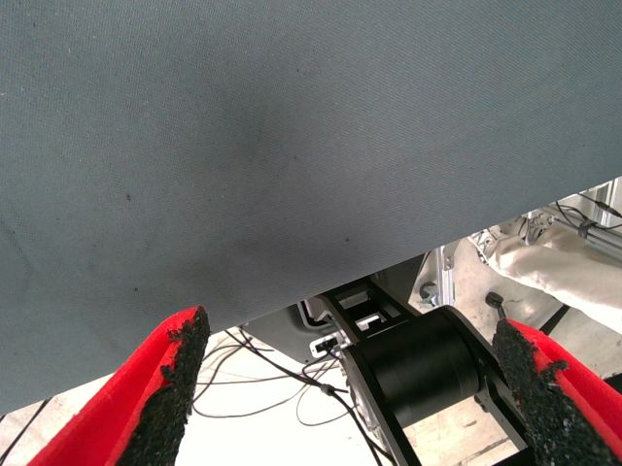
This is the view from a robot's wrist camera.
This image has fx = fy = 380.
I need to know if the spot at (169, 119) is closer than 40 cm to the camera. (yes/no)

Yes.

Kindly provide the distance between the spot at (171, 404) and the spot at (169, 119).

12.0 cm.

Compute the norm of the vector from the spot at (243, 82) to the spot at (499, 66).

12.8 cm.

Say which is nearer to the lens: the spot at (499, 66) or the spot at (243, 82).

The spot at (243, 82).

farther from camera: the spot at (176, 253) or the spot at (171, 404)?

The spot at (176, 253).

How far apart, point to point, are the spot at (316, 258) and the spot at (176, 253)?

7.1 cm.

